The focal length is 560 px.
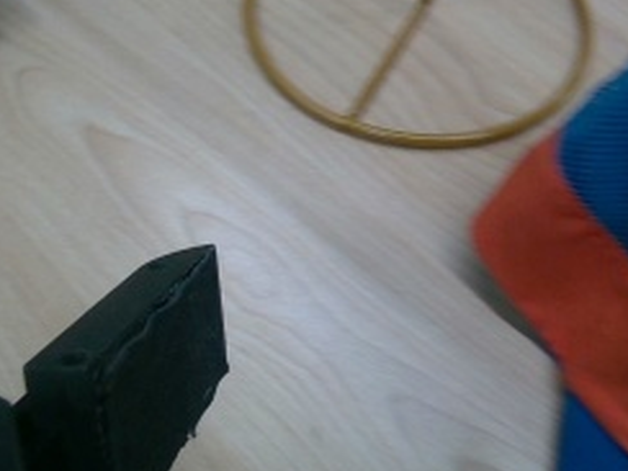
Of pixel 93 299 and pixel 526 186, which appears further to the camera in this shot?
pixel 93 299

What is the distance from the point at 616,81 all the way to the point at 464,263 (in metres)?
0.078

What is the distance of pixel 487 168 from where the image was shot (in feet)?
0.692

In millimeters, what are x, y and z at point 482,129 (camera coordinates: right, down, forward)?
(69, -43, 219)

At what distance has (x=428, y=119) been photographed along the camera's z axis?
22.3 cm

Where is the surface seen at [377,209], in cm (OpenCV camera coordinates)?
(2.4, -0.9, 20.5)

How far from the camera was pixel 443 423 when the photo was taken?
0.169 m

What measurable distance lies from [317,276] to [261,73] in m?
0.095

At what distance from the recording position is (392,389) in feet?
0.573

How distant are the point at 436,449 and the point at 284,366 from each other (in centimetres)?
5.4

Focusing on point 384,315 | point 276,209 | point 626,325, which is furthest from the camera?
point 276,209

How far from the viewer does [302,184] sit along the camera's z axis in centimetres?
21.2

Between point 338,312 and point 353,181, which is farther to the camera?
point 353,181

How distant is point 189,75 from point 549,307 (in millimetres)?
168

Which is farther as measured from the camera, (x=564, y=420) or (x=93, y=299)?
(x=93, y=299)

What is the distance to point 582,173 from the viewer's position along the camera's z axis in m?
0.153

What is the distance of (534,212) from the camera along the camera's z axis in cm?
16.4

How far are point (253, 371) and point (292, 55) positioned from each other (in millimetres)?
135

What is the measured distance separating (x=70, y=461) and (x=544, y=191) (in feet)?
0.460

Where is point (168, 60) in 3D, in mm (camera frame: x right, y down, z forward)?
(-59, -73, 244)

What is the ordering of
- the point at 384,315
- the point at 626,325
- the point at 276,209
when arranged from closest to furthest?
the point at 626,325, the point at 384,315, the point at 276,209

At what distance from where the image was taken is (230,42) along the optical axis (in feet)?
0.811

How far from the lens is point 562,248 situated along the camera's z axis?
0.161 metres
